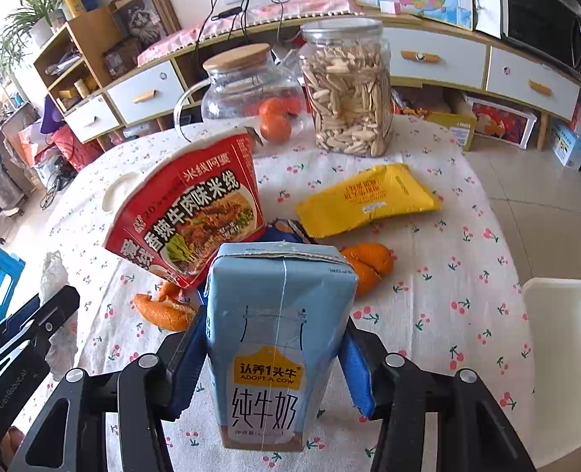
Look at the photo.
the point at 495,196 camera distance: 0.586 meters.
farther from lens, the point at 376,207 or the point at 211,107: The point at 211,107.
the point at 253,340 distance to camera: 0.087 meters.
camera depth of the point at 323,98: 0.243 meters.
